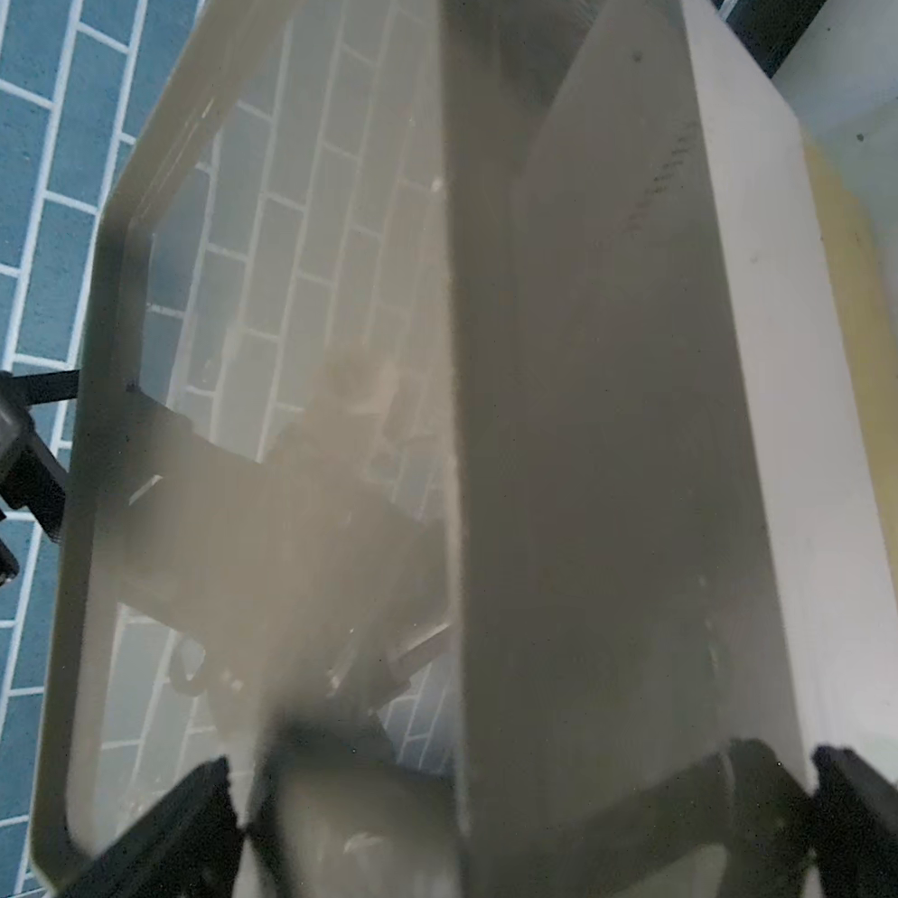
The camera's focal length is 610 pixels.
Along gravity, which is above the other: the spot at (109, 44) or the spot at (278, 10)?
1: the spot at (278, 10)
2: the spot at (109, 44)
1: the spot at (278, 10)

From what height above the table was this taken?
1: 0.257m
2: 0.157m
1: 0.257m

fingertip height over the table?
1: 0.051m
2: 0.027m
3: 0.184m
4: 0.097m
3: 0.184m

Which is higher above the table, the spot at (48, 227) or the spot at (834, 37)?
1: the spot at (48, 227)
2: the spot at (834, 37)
1: the spot at (48, 227)

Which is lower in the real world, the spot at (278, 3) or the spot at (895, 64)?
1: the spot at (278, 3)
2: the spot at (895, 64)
2: the spot at (895, 64)

